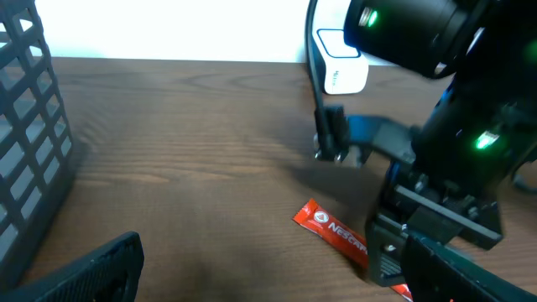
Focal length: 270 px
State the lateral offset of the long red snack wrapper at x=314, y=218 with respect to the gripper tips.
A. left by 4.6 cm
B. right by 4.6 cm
B
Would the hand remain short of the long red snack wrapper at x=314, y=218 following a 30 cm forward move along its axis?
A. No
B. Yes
A
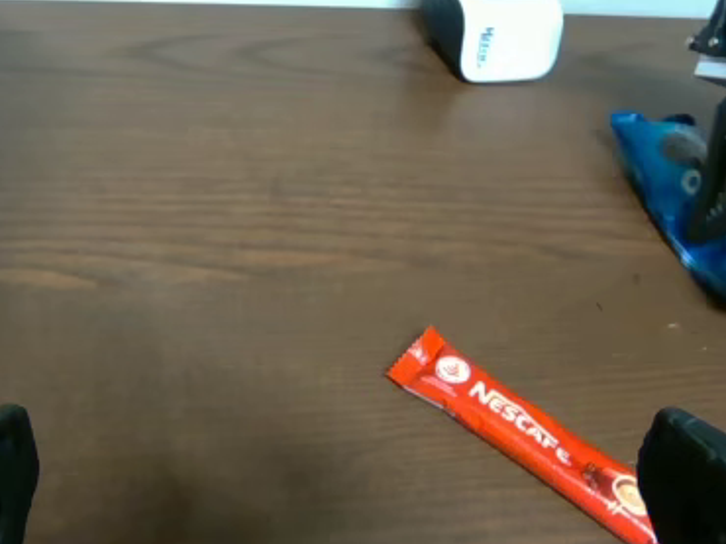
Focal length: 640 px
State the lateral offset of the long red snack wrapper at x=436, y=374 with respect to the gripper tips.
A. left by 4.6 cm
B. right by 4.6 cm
B
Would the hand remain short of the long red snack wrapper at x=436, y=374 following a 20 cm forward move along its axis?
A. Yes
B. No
B
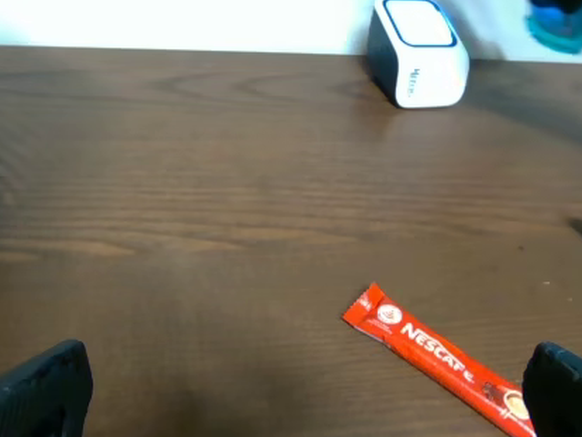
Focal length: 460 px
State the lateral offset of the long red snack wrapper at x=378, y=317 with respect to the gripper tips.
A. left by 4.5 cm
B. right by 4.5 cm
B
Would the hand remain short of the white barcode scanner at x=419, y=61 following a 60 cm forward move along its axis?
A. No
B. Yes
A
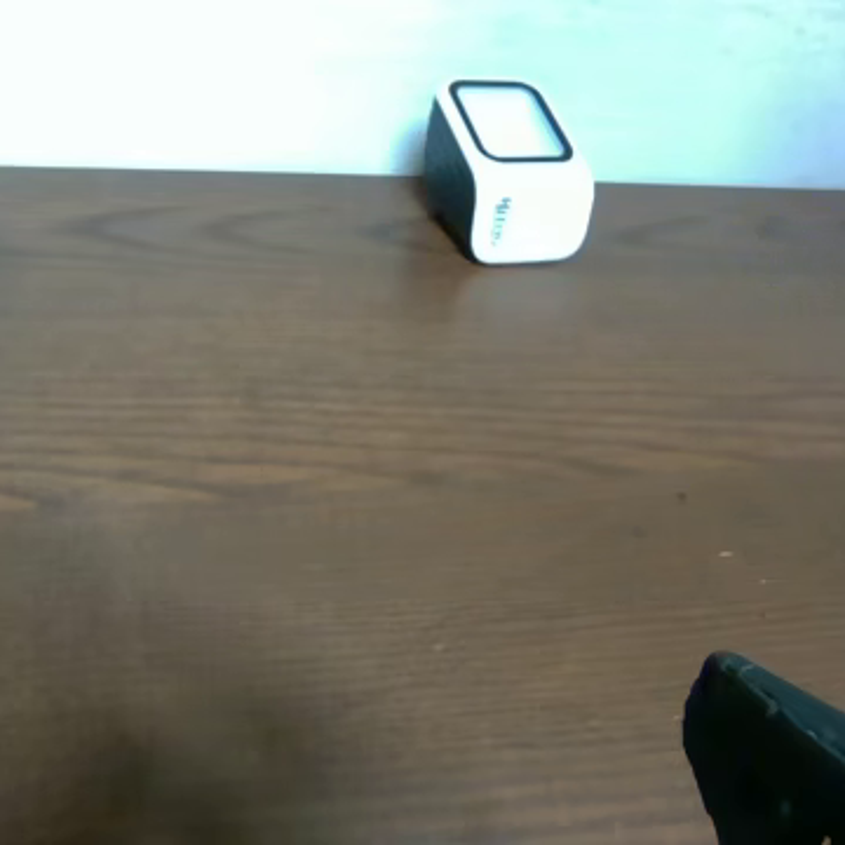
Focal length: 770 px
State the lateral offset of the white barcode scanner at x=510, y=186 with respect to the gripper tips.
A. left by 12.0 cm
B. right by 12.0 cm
B
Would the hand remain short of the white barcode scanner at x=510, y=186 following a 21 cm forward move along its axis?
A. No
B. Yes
B
